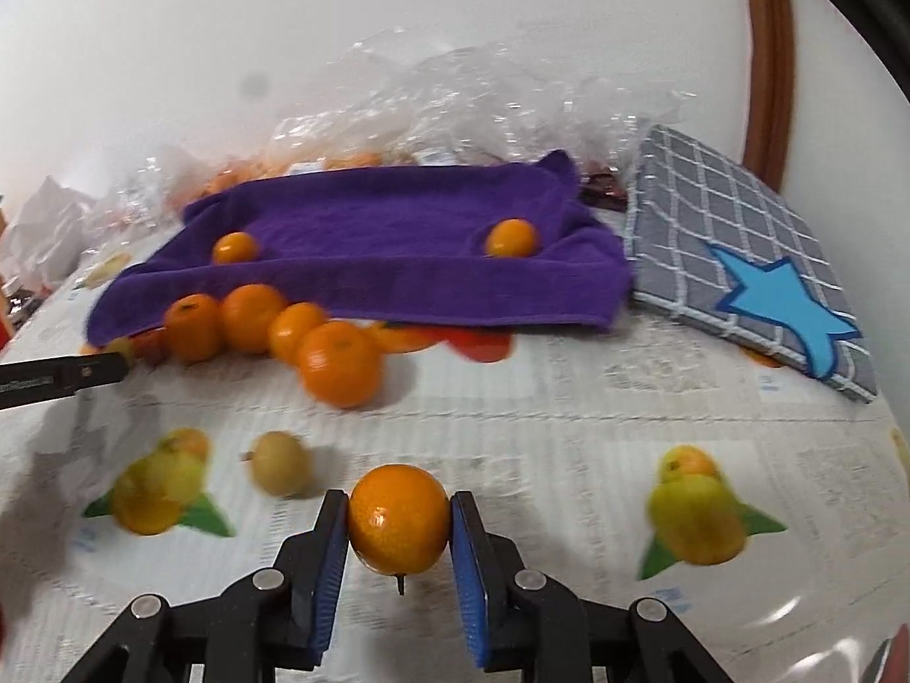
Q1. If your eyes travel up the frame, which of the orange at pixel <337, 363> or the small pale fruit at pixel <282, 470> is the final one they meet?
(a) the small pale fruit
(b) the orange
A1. b

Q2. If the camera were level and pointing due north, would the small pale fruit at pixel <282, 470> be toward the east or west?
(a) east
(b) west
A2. b

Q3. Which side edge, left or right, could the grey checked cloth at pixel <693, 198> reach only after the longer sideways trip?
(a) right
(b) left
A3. b

